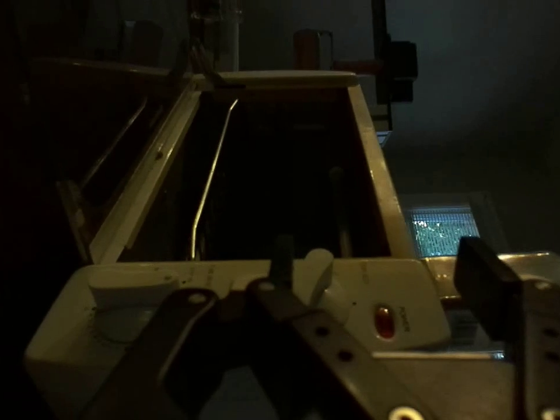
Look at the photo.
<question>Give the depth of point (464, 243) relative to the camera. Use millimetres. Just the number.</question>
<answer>158</answer>
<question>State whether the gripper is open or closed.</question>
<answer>Open</answer>
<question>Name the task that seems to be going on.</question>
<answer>Operating a toaster oven</answer>
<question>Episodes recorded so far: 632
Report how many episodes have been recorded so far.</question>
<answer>So far, 632 episodes have been recorded.</answer>
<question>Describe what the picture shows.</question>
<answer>In a dim room, a dark robotic gripper is in front of a light-colored toaster oven with its door open, seen sideways with its control panel and red power light near the bottom.</answer>
